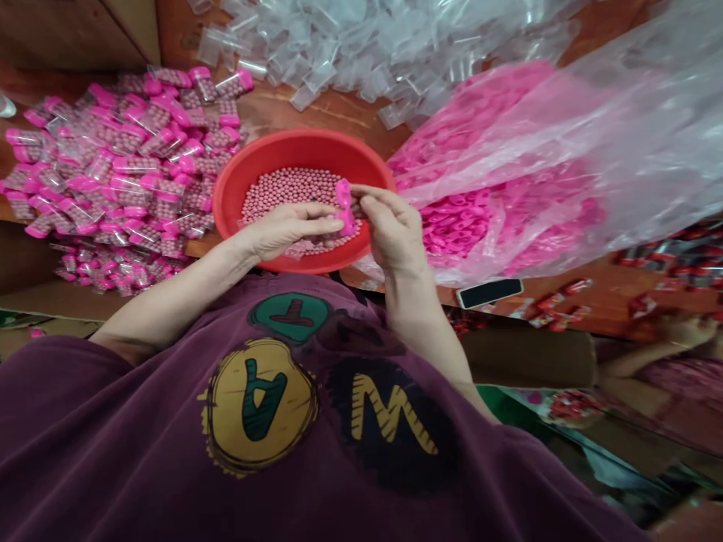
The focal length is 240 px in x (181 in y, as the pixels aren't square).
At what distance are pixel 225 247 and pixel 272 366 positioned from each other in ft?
0.545

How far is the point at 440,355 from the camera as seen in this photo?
12.69 inches

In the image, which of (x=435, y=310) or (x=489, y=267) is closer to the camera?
(x=435, y=310)

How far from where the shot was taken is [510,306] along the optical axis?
34.73 inches

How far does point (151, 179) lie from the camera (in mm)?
298

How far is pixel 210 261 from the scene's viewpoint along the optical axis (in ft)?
0.741

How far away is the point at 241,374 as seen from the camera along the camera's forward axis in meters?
0.136

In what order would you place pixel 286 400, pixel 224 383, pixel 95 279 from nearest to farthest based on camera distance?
pixel 224 383 → pixel 286 400 → pixel 95 279

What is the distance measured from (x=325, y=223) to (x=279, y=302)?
4.91 inches

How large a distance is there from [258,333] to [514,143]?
529 mm

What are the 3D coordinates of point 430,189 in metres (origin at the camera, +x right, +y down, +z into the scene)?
(0.113, -0.195, 0.492)

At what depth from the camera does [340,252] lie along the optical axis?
51.9 cm

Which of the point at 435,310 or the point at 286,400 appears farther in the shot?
the point at 435,310

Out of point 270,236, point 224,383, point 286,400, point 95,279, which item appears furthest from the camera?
point 95,279

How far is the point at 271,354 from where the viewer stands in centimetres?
16.3

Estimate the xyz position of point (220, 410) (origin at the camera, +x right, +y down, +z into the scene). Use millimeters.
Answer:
(-75, 103, 115)

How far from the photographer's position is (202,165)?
35.9 cm

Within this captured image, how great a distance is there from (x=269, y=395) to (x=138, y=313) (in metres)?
0.184

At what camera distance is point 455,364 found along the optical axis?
0.332 metres

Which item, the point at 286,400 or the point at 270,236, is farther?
the point at 270,236

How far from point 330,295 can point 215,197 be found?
0.971ft

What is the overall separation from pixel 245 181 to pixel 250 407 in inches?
18.79

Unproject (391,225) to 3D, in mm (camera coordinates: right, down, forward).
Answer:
(28, -63, 275)
